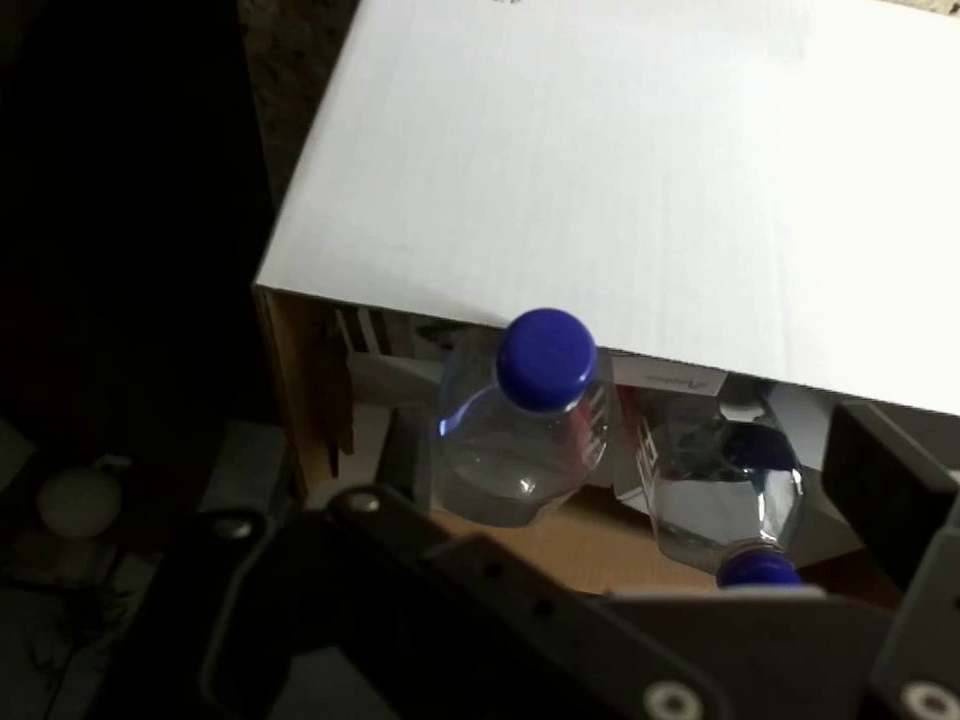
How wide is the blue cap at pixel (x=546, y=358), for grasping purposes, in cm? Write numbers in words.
three centimetres

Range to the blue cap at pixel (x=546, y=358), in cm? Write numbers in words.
twenty-two centimetres

